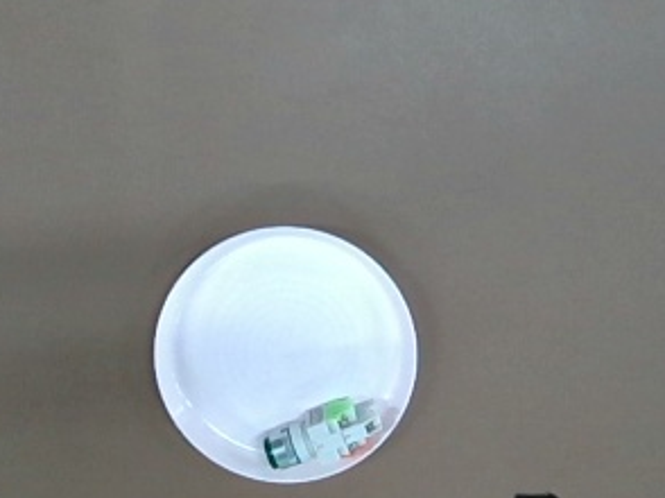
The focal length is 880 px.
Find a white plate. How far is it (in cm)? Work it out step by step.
Position in the image: (281, 322)
Edges: (154, 355), (415, 355)
Apparent span = 415 - 154 = 261 px
True span ≈ 18.3 cm
Depth = focal length · true span / apparent span = 880 · 18.3 / 261 = 61.7 cm
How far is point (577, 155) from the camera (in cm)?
61.4
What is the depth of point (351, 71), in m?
0.610
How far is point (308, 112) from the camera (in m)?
0.614
